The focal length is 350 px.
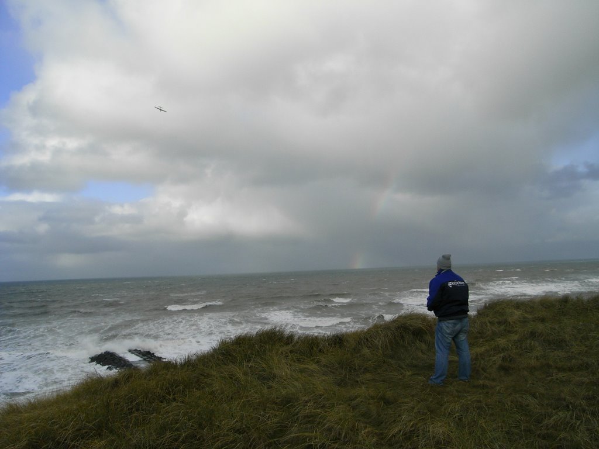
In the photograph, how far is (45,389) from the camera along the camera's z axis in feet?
31.7

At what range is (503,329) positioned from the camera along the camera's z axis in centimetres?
842

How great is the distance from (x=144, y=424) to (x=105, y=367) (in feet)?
30.8

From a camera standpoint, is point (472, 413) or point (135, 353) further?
point (135, 353)

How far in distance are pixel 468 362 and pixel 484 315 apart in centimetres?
637

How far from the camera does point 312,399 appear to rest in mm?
4277

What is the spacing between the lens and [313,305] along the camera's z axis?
90.3ft

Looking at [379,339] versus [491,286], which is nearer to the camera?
[379,339]

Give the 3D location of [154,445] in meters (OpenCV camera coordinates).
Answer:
(-1.42, 2.17, 3.38)

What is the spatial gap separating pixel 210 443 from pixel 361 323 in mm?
14615

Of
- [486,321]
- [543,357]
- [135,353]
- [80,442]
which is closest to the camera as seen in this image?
[80,442]

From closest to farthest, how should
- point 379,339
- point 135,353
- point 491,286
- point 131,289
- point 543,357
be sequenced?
1. point 543,357
2. point 379,339
3. point 135,353
4. point 491,286
5. point 131,289

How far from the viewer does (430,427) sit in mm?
3477

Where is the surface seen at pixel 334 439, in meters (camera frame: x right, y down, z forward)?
(0.35, 2.16, 3.46)

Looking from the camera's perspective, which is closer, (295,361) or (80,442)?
(80,442)

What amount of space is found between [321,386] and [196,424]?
1778 millimetres

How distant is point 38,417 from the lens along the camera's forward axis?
412cm

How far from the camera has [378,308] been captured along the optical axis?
2297 cm

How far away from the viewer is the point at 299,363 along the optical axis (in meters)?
6.46

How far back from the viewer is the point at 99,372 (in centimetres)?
1099

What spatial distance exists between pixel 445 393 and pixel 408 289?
3666 centimetres

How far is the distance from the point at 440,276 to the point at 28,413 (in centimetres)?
617

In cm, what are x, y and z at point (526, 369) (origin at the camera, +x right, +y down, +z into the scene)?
(363, 232, 553)
